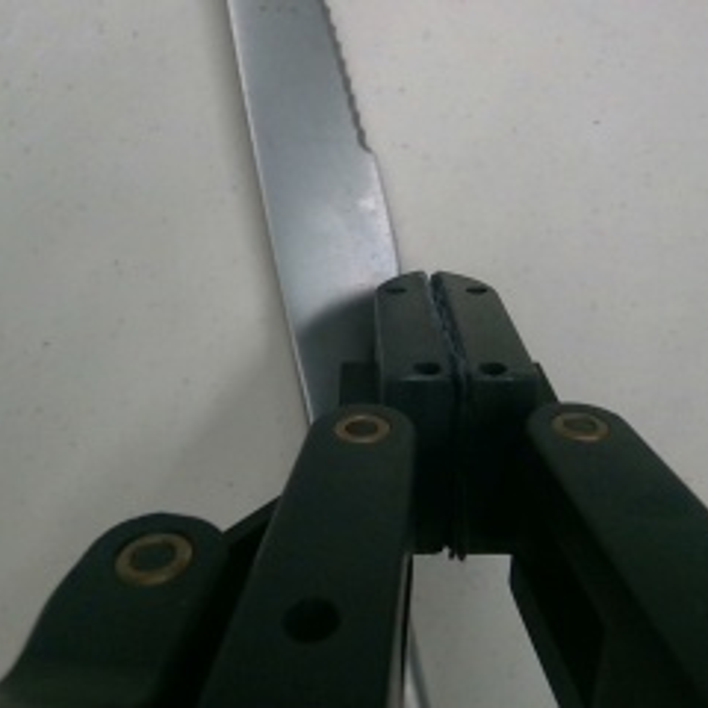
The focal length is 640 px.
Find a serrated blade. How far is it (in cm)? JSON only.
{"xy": [331, 237], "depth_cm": 11.1}
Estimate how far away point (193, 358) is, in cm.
10.5
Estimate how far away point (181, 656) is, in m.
0.050
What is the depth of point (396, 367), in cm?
8.1
